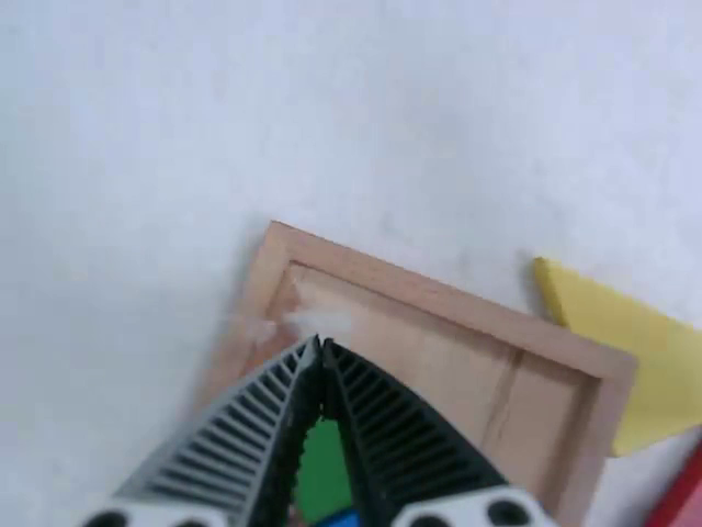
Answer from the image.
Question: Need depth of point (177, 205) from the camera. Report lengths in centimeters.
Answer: About 16.9 cm.

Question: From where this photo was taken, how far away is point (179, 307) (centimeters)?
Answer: About 16.5 cm.

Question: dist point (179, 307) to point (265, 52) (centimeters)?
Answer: About 9.3 cm.

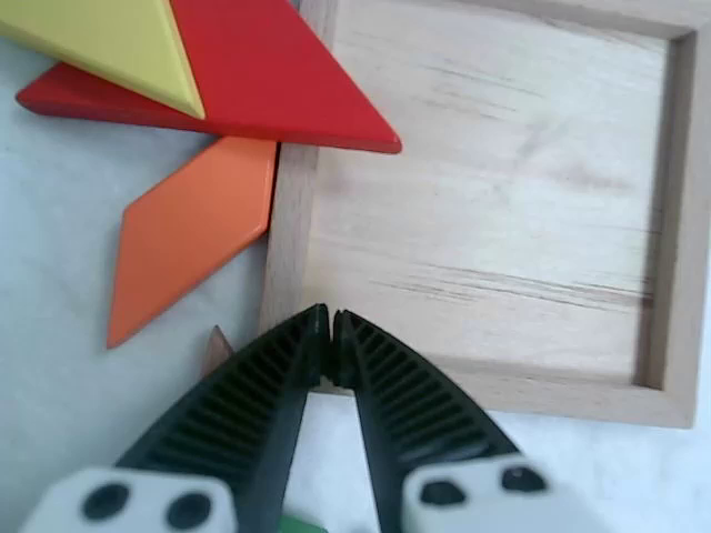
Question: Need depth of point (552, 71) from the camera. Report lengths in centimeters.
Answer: About 14.6 cm.

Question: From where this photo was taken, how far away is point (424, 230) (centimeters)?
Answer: About 14.2 cm.

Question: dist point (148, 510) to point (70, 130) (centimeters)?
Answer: About 10.6 cm.

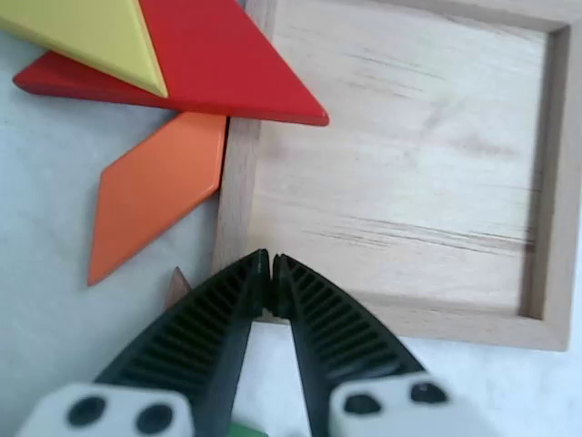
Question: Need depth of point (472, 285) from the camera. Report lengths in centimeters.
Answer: About 14.3 cm.

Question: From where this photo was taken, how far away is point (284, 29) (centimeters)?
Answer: About 14.2 cm.

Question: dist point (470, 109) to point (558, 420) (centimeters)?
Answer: About 11.2 cm.

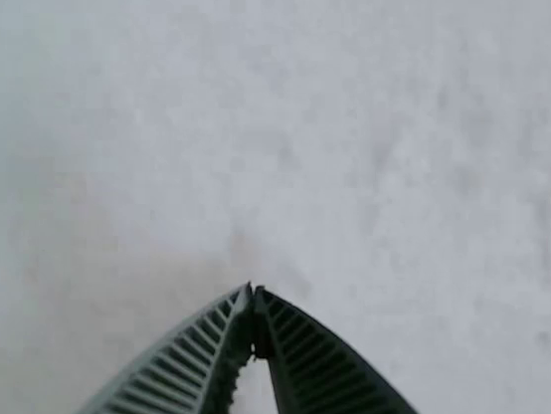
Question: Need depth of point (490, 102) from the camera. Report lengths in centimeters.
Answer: About 15.3 cm.

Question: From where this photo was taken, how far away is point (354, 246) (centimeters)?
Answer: About 15.2 cm.

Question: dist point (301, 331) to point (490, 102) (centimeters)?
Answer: About 10.4 cm.

